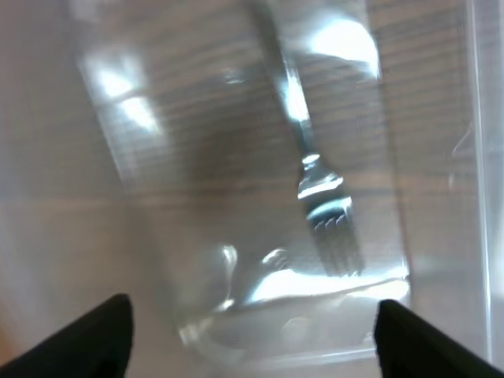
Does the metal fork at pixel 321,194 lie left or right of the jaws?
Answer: right
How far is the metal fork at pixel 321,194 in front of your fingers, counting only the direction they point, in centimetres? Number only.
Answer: 11.4
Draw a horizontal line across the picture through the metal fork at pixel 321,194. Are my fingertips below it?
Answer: yes
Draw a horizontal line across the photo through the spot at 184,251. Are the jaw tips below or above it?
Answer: below
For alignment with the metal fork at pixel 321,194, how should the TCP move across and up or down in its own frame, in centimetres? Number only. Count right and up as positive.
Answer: [4.0, -2.2]
